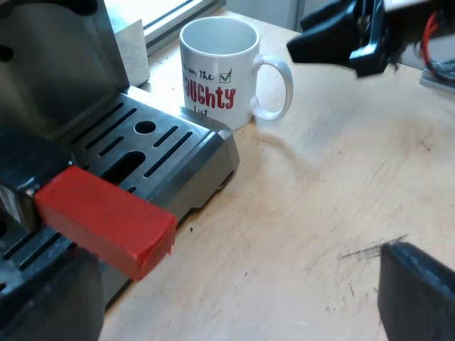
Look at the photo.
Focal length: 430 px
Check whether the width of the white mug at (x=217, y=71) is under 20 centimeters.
yes
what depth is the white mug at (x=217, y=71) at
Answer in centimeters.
41.7
